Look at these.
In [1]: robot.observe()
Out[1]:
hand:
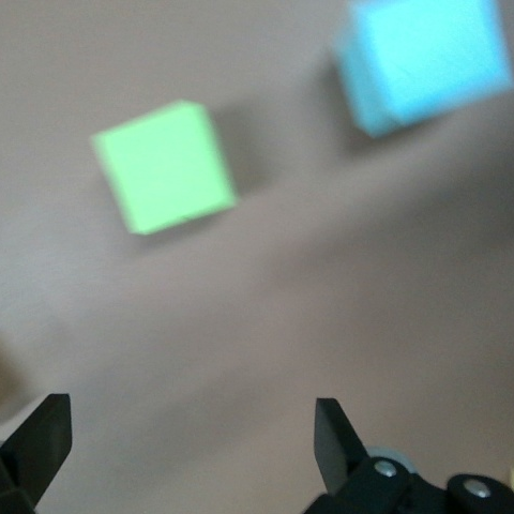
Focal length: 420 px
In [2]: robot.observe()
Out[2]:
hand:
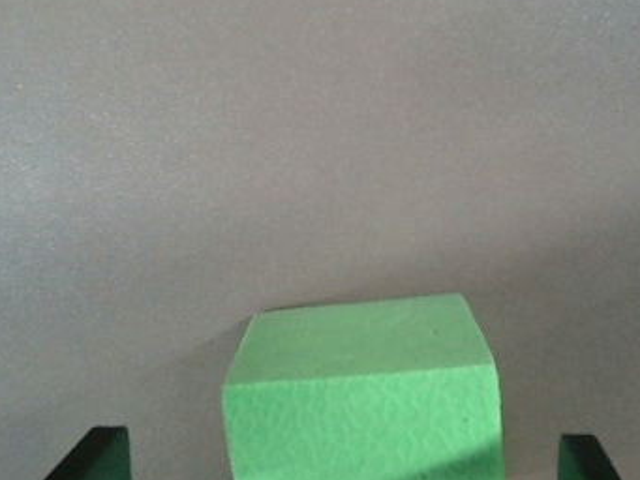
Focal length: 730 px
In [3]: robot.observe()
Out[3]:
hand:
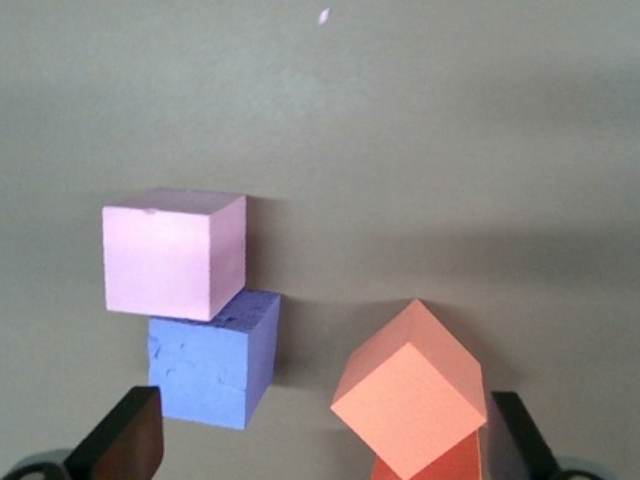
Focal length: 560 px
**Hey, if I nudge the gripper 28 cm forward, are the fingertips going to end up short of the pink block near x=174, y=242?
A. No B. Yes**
A. No

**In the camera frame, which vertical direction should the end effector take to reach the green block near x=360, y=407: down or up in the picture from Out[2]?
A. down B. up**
B. up

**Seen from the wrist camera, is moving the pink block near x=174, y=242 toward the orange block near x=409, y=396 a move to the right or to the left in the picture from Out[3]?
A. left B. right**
B. right

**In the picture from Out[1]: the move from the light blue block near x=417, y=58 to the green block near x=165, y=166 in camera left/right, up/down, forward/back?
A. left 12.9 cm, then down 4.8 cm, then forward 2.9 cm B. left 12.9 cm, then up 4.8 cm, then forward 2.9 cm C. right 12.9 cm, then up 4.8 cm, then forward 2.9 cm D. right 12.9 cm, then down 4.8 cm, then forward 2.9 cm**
A. left 12.9 cm, then down 4.8 cm, then forward 2.9 cm

